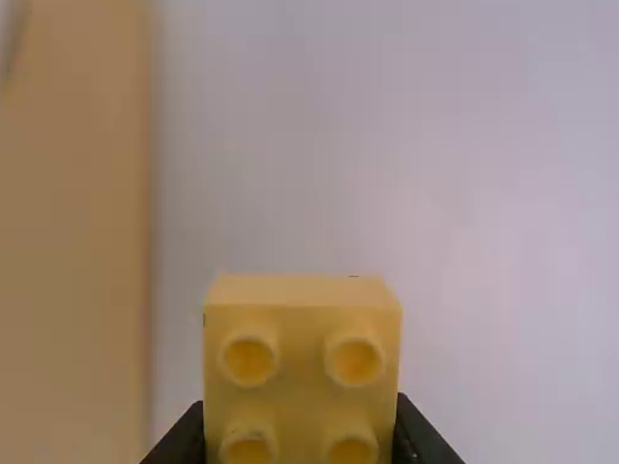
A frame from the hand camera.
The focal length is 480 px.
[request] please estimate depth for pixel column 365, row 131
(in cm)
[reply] The depth is 16.2 centimeters.
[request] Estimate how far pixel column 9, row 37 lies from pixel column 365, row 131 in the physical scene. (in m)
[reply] Straight line: 0.120 meters.
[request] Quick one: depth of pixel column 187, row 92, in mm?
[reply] Pixel column 187, row 92 sits about 161 millimeters away.
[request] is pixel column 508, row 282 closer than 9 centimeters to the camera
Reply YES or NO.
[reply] NO.
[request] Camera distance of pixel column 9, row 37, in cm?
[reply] 15.2 centimeters from the camera.
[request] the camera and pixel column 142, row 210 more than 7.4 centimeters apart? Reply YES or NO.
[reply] YES.
